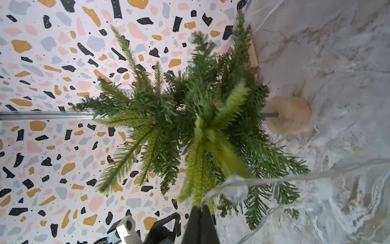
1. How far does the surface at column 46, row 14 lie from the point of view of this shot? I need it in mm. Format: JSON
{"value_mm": 469}
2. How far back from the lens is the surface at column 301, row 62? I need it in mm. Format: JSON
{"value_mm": 318}
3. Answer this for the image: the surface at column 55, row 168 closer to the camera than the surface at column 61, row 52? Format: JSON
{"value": false}
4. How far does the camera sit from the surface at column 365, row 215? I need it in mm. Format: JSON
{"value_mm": 224}
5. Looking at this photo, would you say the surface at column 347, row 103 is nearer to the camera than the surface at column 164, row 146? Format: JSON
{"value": false}
